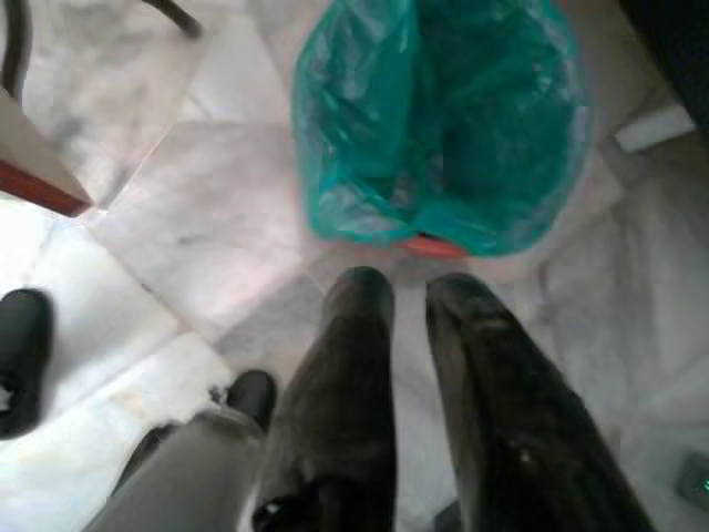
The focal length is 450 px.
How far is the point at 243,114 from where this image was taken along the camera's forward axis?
0.624 m

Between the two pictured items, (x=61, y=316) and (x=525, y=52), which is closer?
(x=525, y=52)

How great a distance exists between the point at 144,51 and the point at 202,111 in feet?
0.365

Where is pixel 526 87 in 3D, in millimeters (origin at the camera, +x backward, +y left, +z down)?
(-438, -179, -171)

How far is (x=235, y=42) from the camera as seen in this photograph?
0.615 meters

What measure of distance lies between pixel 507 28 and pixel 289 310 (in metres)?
0.439

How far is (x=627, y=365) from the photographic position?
707mm

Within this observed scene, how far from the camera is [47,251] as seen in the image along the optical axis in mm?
590

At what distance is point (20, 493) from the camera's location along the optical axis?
1.943 ft

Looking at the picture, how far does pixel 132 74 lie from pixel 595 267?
2.449 ft

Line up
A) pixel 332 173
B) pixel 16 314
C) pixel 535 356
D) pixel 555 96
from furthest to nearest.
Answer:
pixel 16 314 > pixel 555 96 > pixel 332 173 > pixel 535 356

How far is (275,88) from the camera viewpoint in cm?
62.6

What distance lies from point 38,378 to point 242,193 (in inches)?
14.60

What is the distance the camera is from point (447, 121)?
21.87 inches

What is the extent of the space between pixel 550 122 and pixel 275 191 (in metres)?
0.371

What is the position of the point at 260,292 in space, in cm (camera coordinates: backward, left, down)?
(-63.1, 12.6, 4.9)

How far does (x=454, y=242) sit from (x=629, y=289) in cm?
52.4

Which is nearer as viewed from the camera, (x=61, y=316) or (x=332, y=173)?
(x=332, y=173)

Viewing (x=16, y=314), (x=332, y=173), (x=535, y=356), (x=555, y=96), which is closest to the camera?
(x=535, y=356)

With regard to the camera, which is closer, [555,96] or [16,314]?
[555,96]

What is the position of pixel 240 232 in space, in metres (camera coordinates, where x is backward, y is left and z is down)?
(-0.630, 0.154, -0.037)

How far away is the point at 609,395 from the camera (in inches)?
27.66

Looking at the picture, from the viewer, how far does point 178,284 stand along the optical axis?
24.16 inches
